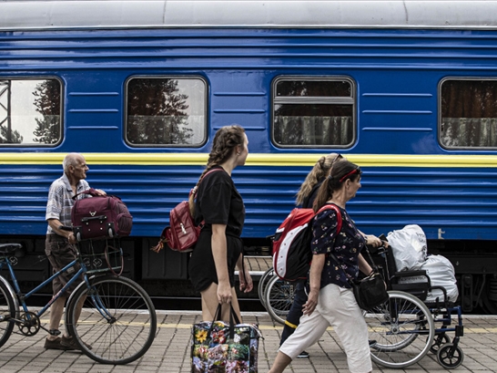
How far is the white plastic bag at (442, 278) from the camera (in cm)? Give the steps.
Endpoints: (434, 254), (441, 301)
True span ≈ 38.8 cm
Span in pixels = √((441 - 434)² + (301 - 254)²) = 48 px
Focal length ≈ 710 px
Depth = focal length · true span / span in pixels = 710 · 38.8 / 48 = 573.9 cm
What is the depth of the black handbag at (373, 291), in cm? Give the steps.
Endpoints: (356, 300), (385, 283)
True span ≈ 21.9 cm
Span in pixels = √((385 - 356)² + (300 - 283)²) = 34 px
Depth = focal length · true span / span in pixels = 710 · 21.9 / 34 = 457.3 cm
